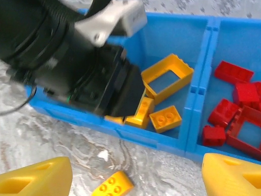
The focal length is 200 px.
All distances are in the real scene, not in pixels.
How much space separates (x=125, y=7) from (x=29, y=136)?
34.4 cm

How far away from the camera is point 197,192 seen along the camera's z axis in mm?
297

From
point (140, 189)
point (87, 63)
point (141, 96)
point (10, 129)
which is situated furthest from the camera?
point (10, 129)

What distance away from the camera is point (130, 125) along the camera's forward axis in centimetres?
35.2

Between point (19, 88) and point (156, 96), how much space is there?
35.5cm

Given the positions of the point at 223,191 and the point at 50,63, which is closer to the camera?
the point at 223,191

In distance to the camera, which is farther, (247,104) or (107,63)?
(247,104)

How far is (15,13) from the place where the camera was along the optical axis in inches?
4.49

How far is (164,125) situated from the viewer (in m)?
0.345

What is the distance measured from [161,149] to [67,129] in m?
0.200

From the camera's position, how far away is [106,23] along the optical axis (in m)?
0.186

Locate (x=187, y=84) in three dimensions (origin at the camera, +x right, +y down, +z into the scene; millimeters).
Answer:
(117, -28, 403)

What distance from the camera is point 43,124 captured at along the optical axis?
424mm

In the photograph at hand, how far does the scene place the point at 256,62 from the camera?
1.212 ft

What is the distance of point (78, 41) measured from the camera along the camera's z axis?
0.509 feet

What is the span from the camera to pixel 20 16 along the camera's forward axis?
0.116 m

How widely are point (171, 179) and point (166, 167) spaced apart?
0.019 m

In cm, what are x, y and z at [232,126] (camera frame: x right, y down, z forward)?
(16.3, 4.5, 31.3)

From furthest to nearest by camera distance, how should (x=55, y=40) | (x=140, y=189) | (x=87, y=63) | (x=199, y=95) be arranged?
(x=140, y=189) → (x=199, y=95) → (x=87, y=63) → (x=55, y=40)

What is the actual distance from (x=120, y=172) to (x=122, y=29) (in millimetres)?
226

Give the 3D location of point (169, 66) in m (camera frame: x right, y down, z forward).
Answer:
(0.085, -0.070, 0.430)

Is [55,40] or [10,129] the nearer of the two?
[55,40]

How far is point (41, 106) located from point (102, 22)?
257 mm
